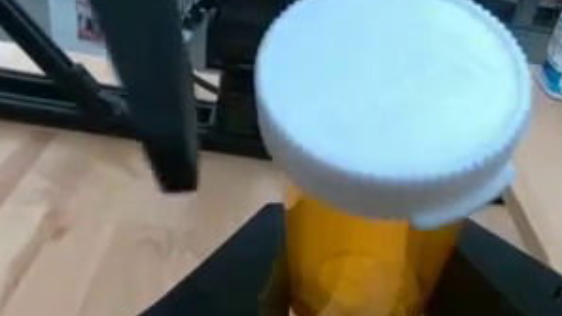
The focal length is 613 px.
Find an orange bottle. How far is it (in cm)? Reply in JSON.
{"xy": [367, 273], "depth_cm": 7.4}
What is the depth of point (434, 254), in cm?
7.8
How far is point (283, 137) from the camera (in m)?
0.05
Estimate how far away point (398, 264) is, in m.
0.07
